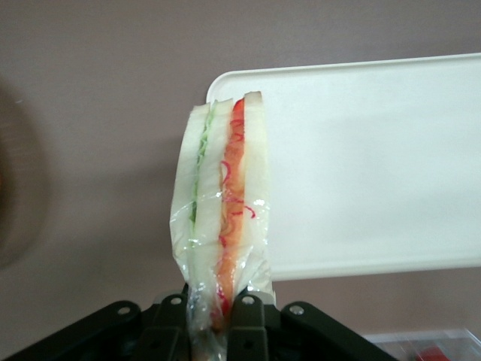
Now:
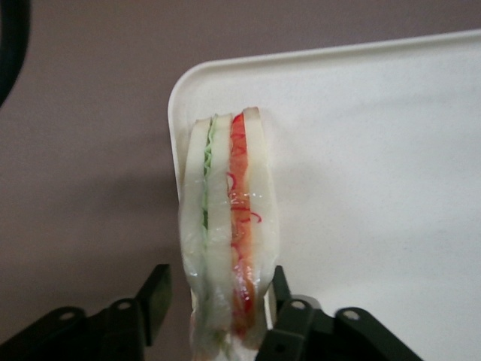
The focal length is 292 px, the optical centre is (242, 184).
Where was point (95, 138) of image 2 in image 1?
[155, 114]
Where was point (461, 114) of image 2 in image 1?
[375, 105]
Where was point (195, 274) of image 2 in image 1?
moved
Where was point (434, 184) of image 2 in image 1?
[360, 145]
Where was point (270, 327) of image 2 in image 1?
on the gripper
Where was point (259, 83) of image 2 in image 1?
[261, 83]
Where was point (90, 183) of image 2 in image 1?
[151, 144]
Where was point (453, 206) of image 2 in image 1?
[370, 158]
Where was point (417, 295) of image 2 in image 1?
[350, 212]
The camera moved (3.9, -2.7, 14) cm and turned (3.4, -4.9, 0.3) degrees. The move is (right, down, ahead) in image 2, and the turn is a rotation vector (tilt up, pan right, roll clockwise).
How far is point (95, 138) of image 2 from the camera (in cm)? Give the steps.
Match in image 1: (155, 114)
Lens distortion: small
With the camera's turn undone = (155, 114) rotated by (-3.4, 4.9, -0.3) degrees = (182, 134)
Disparity in x = 182 - 95 = 87 px
Pixels from centre = 182 - 242 = -60 px
Depth = (focal length * move right - pixels from centre * move ahead) / disparity = (292 * 3.9 - (-60) * 14) / 87 = (1138.8 - (-840)) / 87 = 1978.8 / 87 = 22.7 cm
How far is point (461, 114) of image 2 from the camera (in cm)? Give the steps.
Match in image 1: (375, 105)
Lens distortion: small
With the camera's turn undone = (375, 105) rotated by (-3.4, 4.9, -0.3) degrees = (404, 120)
Disparity in x = 404 - 461 = -57 px
Pixels from centre = 404 - 242 = 162 px
Depth = (focal length * move right - pixels from centre * move ahead) / disparity = (292 * 3.9 - 162 * 14) / (-57) = (1138.8 - 2268) / (-57) = -1129.2 / (-57) = 19.8 cm
